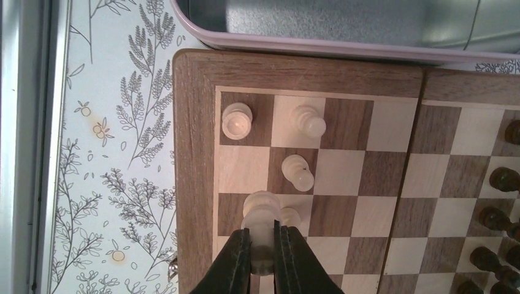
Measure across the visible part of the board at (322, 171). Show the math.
Actual size ≈ 20.5 cm
Endpoints: (176, 171), (487, 173)
Apparent size = √((487 − 176)² + (173 − 171)²) = 311 px
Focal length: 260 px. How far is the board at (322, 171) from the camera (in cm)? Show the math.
Distance from the camera = focal length × actual size / apparent size = 260 × 20.5 / 311 = 17.1 cm
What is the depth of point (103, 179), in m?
0.179
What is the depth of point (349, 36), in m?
0.163
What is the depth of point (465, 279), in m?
0.199
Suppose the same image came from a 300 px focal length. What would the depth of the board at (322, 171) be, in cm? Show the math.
Distance from the camera = focal length × actual size / apparent size = 300 × 20.5 / 311 = 19.8 cm
